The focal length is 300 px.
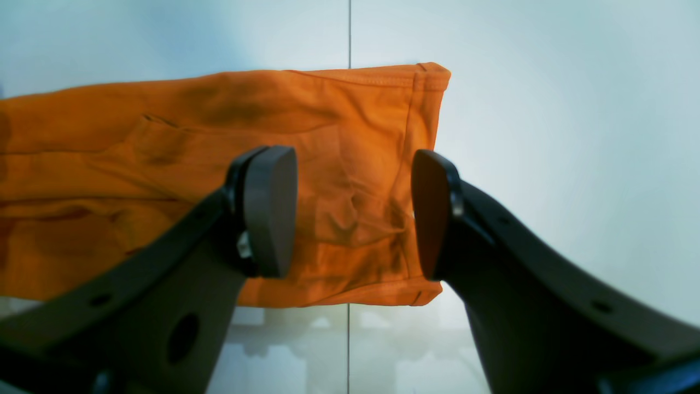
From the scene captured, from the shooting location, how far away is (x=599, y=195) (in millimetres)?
206

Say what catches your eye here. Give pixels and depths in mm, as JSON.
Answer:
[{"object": "t-shirt", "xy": [164, 180], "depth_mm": 193}]

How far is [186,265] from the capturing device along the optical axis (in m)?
0.066

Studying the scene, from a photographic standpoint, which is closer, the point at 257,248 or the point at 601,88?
the point at 257,248

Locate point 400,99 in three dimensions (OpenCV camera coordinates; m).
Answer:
(0.032, -0.063, 0.195)

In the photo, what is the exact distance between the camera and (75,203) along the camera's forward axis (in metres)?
0.193

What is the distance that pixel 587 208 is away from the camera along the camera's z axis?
0.206 m

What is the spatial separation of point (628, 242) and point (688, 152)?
0.246ft

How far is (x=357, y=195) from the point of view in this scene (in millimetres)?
198

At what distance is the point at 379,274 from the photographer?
20.0cm

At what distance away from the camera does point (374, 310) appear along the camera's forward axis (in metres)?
0.207

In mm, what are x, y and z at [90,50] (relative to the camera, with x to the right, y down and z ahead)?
(-171, -97, 194)

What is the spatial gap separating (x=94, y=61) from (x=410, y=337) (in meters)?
0.282

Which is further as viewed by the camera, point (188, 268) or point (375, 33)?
point (375, 33)

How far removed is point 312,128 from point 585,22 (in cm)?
19.8

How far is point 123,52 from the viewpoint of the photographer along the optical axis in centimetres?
19.5

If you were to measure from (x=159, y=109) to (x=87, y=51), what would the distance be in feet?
0.203
